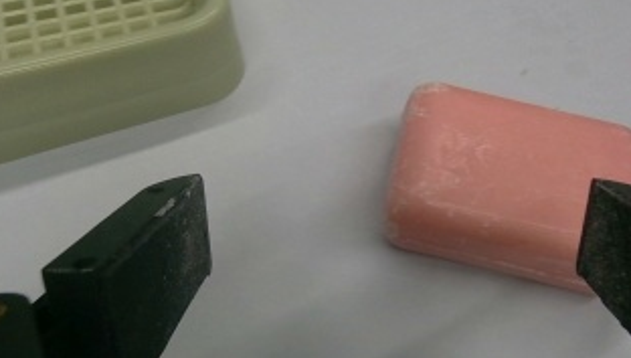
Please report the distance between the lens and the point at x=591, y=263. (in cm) 8.1cm.
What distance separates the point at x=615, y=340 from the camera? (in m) 0.123m.
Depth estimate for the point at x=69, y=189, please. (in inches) 5.8in.
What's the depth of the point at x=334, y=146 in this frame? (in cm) 15.9cm.
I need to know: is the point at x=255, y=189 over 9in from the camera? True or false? False.
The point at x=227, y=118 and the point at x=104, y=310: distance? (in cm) 10.9cm.
